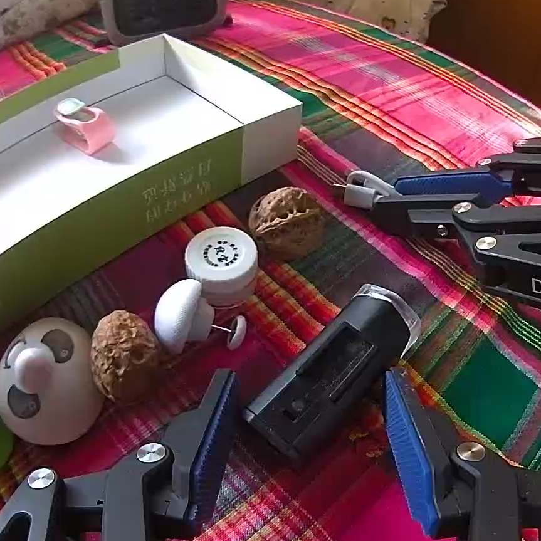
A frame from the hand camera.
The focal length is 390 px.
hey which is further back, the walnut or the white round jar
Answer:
white round jar
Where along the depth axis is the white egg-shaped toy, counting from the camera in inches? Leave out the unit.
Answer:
3.9
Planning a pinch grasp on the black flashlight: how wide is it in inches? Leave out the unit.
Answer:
0.9
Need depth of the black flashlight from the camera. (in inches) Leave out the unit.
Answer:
4.6
